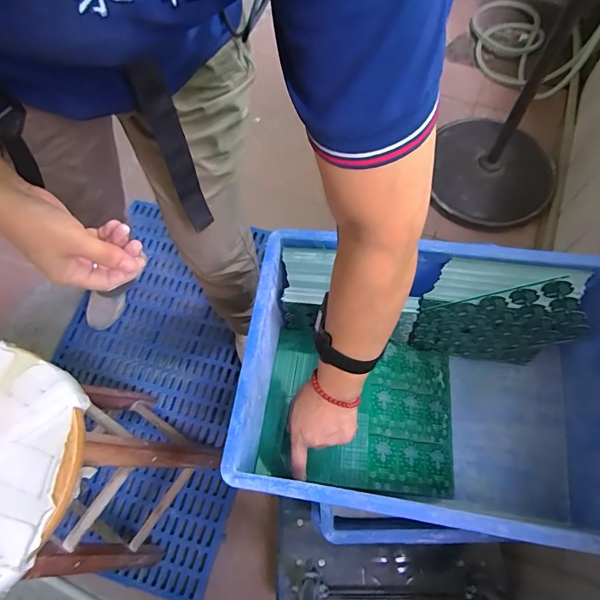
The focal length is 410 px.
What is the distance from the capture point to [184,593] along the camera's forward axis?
0.90 m

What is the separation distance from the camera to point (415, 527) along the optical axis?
54.6 centimetres

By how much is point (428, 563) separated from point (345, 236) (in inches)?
31.95

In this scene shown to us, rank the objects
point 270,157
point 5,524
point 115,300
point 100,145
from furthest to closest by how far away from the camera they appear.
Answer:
1. point 270,157
2. point 115,300
3. point 100,145
4. point 5,524

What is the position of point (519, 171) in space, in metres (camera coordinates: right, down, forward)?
(0.730, -0.421, 1.363)

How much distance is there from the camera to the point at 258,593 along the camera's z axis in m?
0.91

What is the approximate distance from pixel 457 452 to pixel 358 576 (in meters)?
0.43

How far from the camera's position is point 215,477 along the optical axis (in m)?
1.03

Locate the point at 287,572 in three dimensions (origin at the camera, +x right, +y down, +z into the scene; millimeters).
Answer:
(-24, 561, 805)

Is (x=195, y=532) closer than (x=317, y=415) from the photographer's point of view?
No

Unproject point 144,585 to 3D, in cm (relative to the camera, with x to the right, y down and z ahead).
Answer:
(-35.0, 65.1, 90.5)

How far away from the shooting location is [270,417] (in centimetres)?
57.4

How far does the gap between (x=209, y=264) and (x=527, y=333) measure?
1.738 feet

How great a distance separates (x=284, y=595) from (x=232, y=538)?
0.23m

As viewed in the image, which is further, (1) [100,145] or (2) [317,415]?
(1) [100,145]

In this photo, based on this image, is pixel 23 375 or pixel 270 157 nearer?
pixel 23 375

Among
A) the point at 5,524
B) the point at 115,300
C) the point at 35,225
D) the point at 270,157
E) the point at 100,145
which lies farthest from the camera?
the point at 270,157

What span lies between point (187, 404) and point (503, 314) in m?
0.83

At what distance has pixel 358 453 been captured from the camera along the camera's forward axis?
0.54 m

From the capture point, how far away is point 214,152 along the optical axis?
0.58 meters

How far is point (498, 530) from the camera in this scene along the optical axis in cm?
40.1

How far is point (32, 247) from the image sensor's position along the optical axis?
0.36 meters

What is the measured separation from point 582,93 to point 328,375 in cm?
175.5
